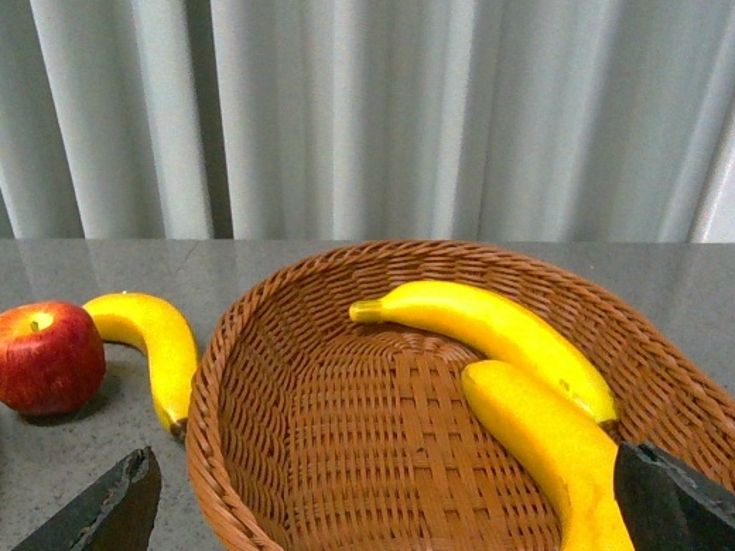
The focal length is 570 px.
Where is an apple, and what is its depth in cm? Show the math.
Position in the image: (43, 348)
Endpoints: (33, 304), (52, 414)
Span in pixels = sqrt((52 - 33)^2 + (414 - 304)^2) = 112 px
Actual span: about 7.1 cm
Distance = focal length * actual span / span in pixels = 570 * 7.1 / 112 = 36.1 cm
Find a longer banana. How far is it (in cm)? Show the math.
Position in the image: (472, 315)
Endpoints: (390, 292), (605, 381)
Span in pixels = sqrt((605 - 390)^2 + (381 - 292)^2) = 233 px
Actual span: about 15.7 cm
Distance = focal length * actual span / span in pixels = 570 * 15.7 / 233 = 38.4 cm
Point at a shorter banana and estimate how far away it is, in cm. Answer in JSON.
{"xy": [146, 322], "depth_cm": 40.1}
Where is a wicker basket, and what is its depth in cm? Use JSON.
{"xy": [349, 481], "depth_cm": 29.6}
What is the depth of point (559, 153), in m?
0.611
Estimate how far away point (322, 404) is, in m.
0.352
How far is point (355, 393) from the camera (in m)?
0.362
